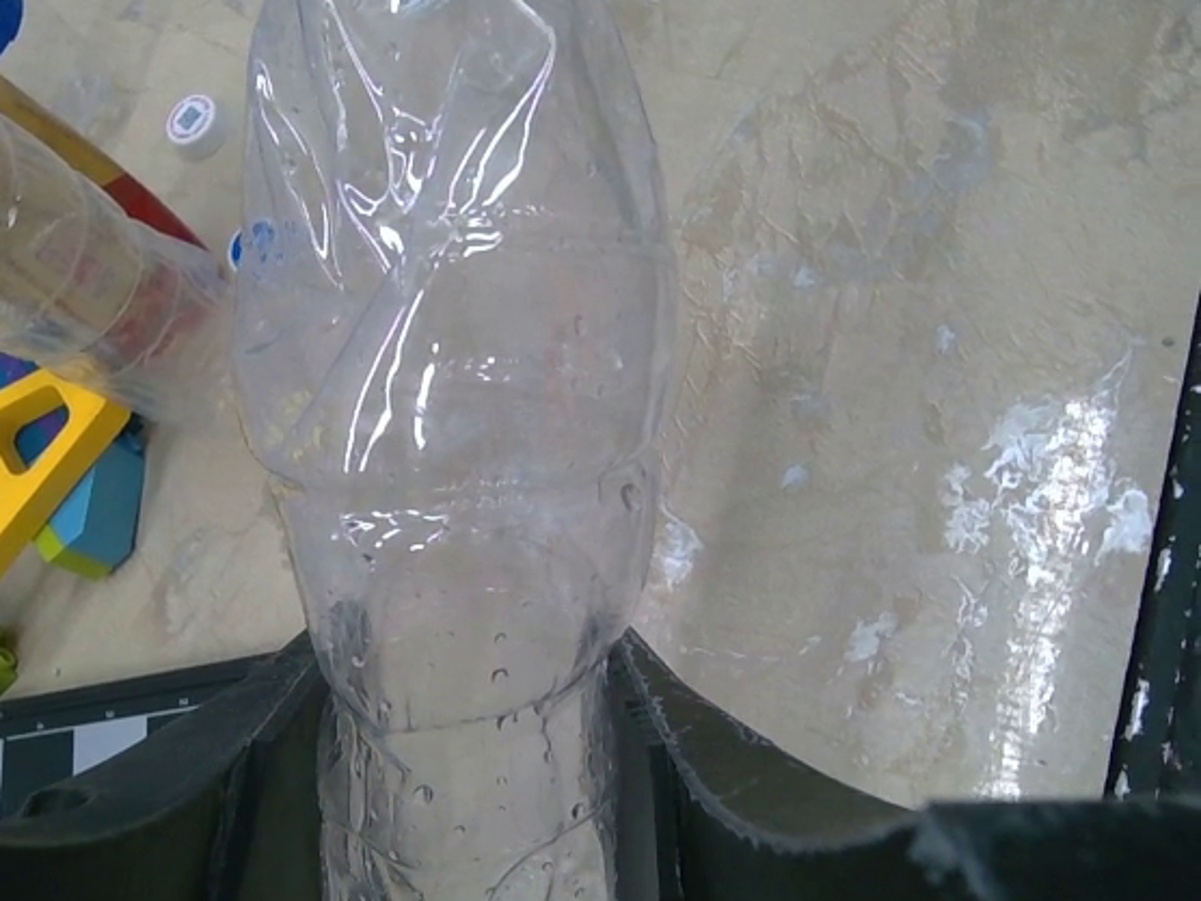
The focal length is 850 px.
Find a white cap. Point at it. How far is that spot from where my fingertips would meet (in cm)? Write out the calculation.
Where the fingertips would meet: pixel (476, 630), depth ≈ 14.8 cm
White cap: pixel (195, 128), depth ≈ 41.7 cm
Ahead = object depth - fingertip depth = 41.7 - 14.8 = 26.9 cm
Right of the fingertips ≈ -15.6 cm
Down from the fingertips ≈ -20.5 cm
Straight-line distance = √(ahead² + right² + down²) = √(26.9² + (-15.6)² + (-20.5)²) = 37.2 cm
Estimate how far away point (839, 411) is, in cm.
29.5
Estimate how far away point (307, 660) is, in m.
0.115
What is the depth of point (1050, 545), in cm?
26.4
